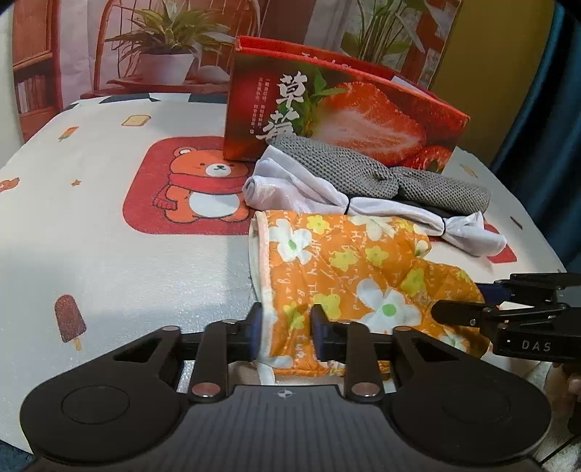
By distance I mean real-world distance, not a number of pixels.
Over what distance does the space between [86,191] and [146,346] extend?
21.9cm

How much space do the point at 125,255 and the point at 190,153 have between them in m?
0.160

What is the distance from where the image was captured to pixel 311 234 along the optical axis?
0.201m

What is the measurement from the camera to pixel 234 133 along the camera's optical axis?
26.5cm

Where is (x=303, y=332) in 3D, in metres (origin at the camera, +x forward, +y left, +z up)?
(0.146, -0.010, -0.049)

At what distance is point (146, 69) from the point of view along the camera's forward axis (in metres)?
0.497

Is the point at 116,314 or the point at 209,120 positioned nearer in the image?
the point at 116,314

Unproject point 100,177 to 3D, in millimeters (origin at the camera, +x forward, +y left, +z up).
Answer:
(231, 195, 71)

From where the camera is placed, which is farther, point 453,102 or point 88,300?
point 453,102

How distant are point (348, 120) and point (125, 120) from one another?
0.324 meters

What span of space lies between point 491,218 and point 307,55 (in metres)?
0.419

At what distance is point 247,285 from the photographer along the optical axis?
0.185 meters

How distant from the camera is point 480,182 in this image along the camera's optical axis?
0.464 m

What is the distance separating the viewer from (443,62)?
0.548 metres

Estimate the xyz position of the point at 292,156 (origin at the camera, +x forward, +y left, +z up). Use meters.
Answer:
(0.239, -0.006, 0.081)

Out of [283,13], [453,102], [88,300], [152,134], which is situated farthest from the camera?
[453,102]

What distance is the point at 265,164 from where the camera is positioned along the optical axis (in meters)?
0.220

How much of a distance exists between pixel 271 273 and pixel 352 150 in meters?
0.206

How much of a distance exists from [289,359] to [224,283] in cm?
7.3

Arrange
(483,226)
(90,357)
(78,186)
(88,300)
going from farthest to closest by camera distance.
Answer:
(483,226), (78,186), (88,300), (90,357)

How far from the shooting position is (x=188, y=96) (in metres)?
0.442

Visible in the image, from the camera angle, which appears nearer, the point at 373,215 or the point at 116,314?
the point at 116,314

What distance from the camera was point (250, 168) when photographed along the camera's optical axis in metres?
0.289
